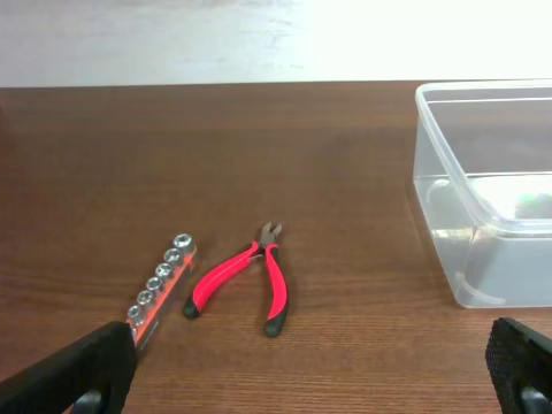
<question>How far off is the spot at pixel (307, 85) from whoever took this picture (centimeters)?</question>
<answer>58.5 cm</answer>
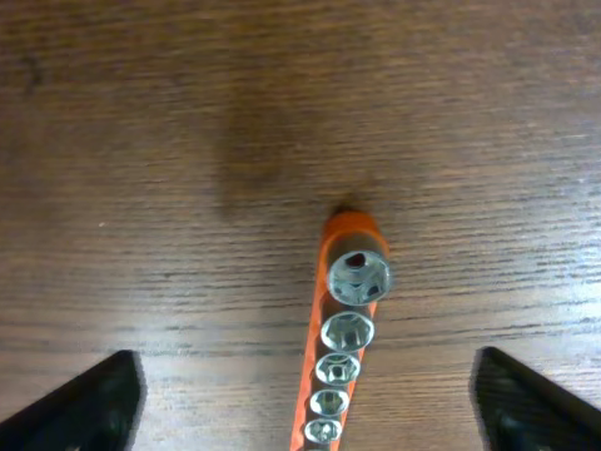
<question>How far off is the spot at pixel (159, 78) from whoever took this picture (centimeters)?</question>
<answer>10.1 cm</answer>
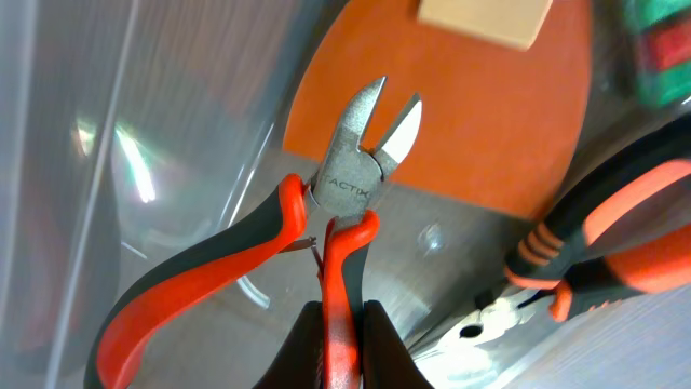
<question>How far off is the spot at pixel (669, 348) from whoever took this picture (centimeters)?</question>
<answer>15.7 cm</answer>
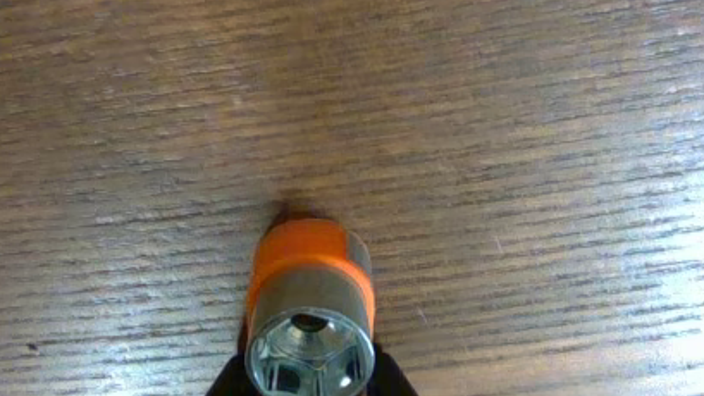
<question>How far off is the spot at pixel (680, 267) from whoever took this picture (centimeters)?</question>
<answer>8.9 cm</answer>
